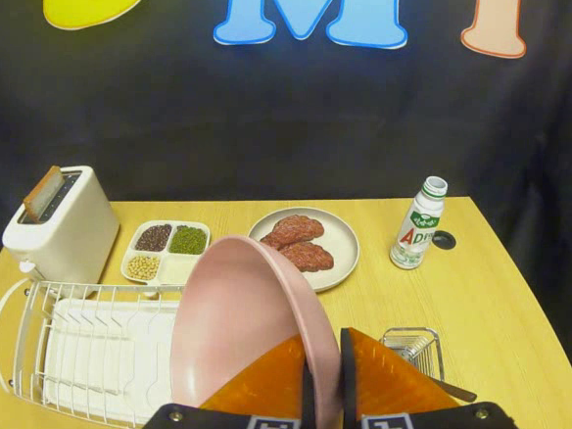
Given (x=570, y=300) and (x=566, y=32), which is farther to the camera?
(x=570, y=300)

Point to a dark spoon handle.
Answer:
(452, 390)

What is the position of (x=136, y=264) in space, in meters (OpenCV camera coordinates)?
(-0.267, 0.102, 0.520)

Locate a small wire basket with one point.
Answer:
(412, 347)

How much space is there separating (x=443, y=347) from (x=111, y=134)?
746 millimetres

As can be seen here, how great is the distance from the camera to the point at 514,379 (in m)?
0.326

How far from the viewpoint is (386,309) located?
0.475 metres

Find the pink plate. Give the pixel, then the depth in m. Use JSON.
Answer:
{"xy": [246, 322], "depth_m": 0.222}

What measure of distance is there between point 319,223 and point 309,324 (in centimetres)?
49.5

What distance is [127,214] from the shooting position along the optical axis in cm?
65.5

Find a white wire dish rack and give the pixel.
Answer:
(88, 350)

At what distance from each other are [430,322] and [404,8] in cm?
61.4

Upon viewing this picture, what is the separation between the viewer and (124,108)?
0.539 metres

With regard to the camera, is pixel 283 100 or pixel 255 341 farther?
pixel 283 100

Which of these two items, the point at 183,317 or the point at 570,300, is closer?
the point at 183,317

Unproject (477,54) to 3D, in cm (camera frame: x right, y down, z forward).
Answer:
(36.2, -36.3, 46.9)

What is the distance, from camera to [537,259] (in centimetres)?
70.2

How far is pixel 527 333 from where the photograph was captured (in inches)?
15.38

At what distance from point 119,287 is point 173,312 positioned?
9.5 centimetres

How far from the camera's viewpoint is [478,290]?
1.589ft

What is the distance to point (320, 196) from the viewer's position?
0.722 meters

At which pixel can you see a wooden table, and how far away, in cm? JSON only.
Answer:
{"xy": [499, 301], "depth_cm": 45.8}
